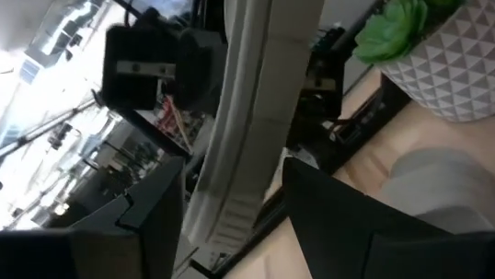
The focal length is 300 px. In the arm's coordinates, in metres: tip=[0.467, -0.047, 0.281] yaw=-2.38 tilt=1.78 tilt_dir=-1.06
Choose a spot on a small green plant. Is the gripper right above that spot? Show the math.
Small green plant: pixel (422, 4)
Where the gripper would land: (255, 185)
Error right in the image ≈ 0.252 m
Error up in the image ≈ 0.222 m
Image right, in the arm's axes = (cos(yaw), sin(yaw)) = (cos(-2.38), sin(-2.38)) = (-0.724, -0.690)
Image up, in the arm's axes = (-sin(yaw), cos(yaw)) = (0.690, -0.724)
Move = error right · image right + error up · image up = 0.252 · (-0.724, -0.690) + 0.222 · (0.690, -0.724) = (-0.029, -0.335) m
New position = tip + move = (0.467, -0.047) + (-0.029, -0.335) = (0.438, -0.382) m
Distance to move = √((-0.029)² + (-0.335)²) = 0.336 m
Lined up (within 0.02 m)? 0.336 ≥ 0.02, so no
